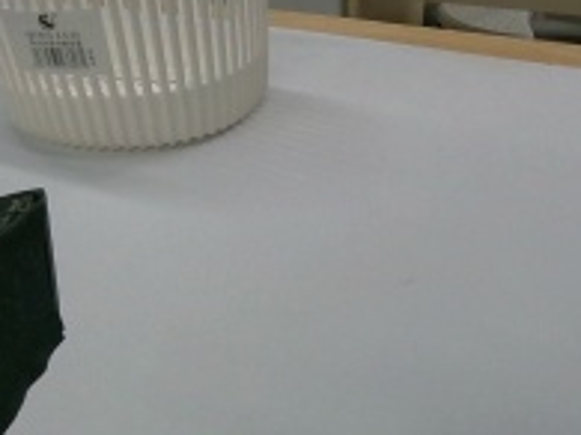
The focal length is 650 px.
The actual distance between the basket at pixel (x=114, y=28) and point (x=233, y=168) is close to 8.1 centimeters.
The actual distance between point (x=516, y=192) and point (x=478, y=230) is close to 3.4 centimeters.
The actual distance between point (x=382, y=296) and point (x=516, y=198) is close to 8.3 centimeters.
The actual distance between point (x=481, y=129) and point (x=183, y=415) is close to 20.8 centimeters.
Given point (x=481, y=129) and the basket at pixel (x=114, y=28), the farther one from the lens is point (x=481, y=129).
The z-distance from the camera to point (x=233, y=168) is 29.9 centimeters.
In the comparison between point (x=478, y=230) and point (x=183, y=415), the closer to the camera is point (x=183, y=415).
